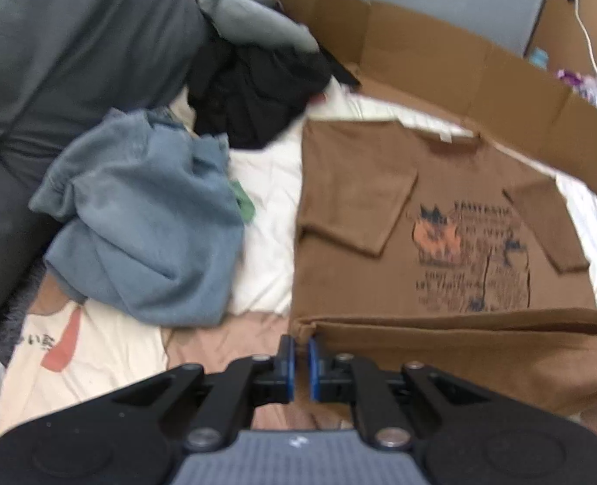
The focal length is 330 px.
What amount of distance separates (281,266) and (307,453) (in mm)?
324

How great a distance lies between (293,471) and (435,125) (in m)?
0.658

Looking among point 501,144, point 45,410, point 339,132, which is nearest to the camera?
point 45,410

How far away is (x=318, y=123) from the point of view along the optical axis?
0.506m

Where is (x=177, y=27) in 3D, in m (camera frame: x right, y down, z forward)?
(-0.208, -0.377, 0.432)

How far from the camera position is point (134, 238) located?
327 millimetres

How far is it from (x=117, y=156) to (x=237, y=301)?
0.780 feet

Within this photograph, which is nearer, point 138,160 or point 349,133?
point 138,160

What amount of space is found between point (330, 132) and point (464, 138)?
27.7 centimetres

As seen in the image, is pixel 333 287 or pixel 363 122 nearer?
pixel 333 287

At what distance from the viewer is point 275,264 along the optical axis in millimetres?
375

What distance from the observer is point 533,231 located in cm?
42.8

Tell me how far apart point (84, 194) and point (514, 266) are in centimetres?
59.4

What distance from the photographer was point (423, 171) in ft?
1.599

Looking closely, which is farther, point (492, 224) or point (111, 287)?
point (492, 224)

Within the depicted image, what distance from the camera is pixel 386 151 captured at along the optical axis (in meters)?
0.503

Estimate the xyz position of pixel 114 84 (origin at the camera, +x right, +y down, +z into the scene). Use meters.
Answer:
(-0.288, -0.254, 0.398)

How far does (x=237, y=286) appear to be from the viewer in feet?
1.172

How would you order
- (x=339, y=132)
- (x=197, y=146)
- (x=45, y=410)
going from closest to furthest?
(x=45, y=410) → (x=197, y=146) → (x=339, y=132)

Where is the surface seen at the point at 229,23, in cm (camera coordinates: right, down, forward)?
(-12.4, -39.9, 46.8)

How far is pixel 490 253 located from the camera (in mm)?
403

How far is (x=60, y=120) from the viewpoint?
1.118 ft

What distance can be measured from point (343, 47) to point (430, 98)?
250 mm
